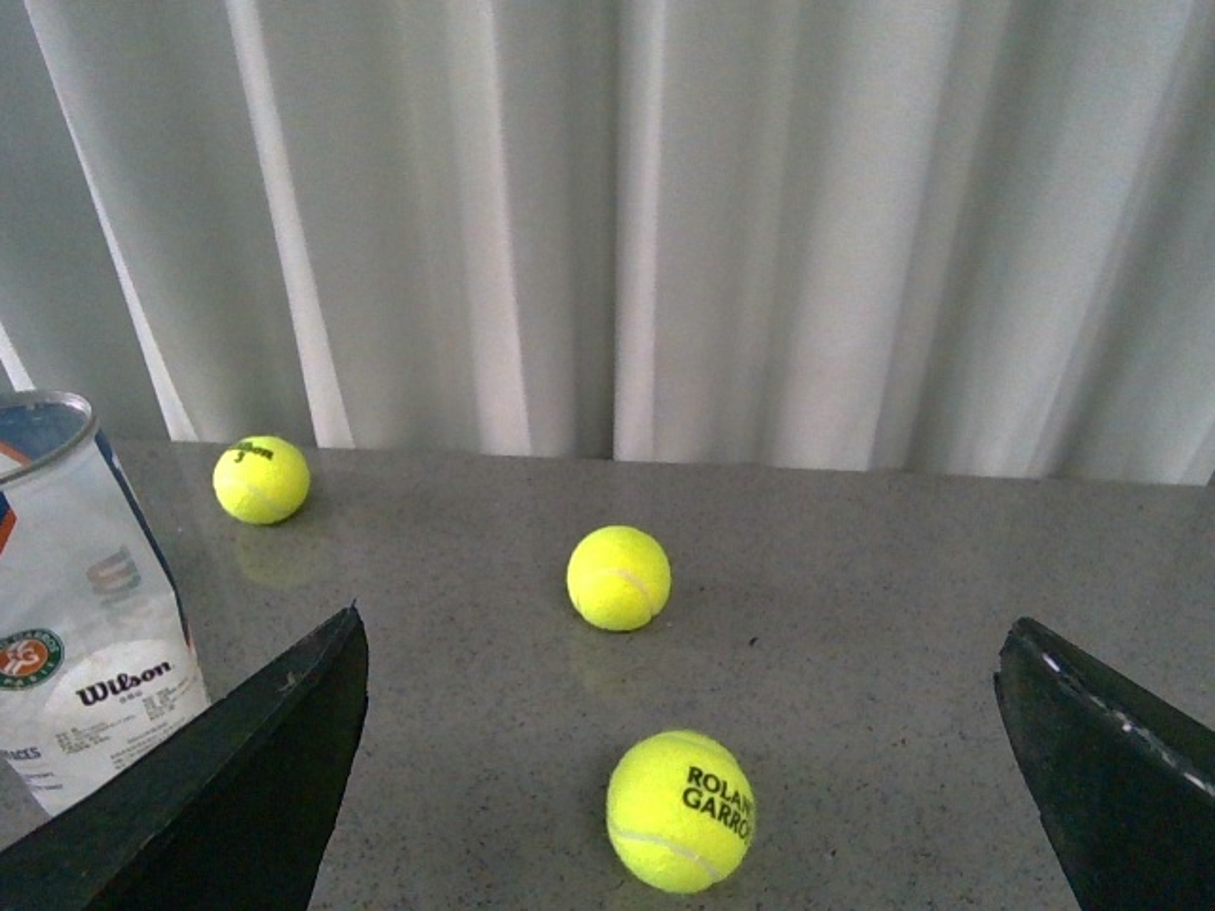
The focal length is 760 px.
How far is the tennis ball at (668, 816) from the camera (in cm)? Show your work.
Actual span ≈ 6.5 cm
Edge pixels: (614, 844), (745, 778)
Apparent span = sqrt((745 - 614)^2 + (844 - 778)^2) = 147 px
Depth = focal length * actual span / apparent span = 760 * 6.5 / 147 = 33.6 cm
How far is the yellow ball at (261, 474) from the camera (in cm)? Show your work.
Actual span ≈ 6.6 cm
Edge pixels: (261, 437), (261, 522)
Apparent span = 522 - 437 = 85 px
Depth = focal length * actual span / apparent span = 760 * 6.6 / 85 = 59.0 cm
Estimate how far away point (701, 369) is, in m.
0.652
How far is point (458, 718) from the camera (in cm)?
43.5
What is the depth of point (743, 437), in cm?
70.8
